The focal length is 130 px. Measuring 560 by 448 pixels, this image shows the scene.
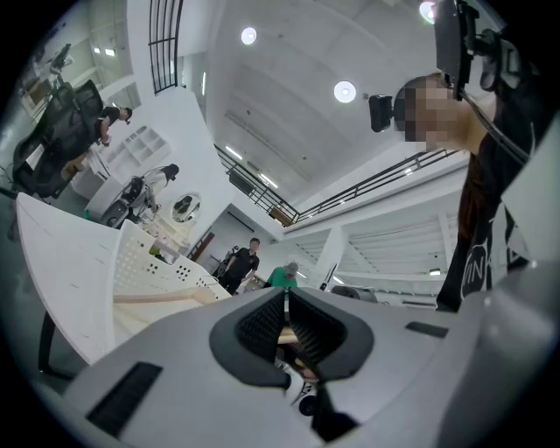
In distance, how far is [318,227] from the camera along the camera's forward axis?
2.822 m

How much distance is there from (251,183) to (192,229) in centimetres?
309.7

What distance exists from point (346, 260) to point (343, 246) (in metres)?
1.619

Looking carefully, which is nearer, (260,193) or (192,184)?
(192,184)

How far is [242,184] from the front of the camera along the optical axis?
4.348 m

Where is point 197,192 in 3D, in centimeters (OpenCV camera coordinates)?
(-159.1, -57.8, 219.0)

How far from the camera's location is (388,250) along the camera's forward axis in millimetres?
2306

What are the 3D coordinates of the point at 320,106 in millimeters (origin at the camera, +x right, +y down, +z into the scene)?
(1236, -3809, 3401)

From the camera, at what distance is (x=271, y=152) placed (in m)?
5.848

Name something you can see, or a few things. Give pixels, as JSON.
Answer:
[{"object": "container wall", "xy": [149, 263]}, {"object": "hanger", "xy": [166, 297]}]

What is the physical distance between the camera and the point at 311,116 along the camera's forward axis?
385.6 cm

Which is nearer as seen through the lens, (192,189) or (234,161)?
(192,189)

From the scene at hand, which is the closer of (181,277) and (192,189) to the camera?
(181,277)

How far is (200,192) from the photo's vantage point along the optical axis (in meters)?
2.223

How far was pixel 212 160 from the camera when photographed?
2.410 m

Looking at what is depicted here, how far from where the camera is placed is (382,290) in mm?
1466

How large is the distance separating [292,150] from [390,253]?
5185mm

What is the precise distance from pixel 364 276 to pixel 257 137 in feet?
21.217
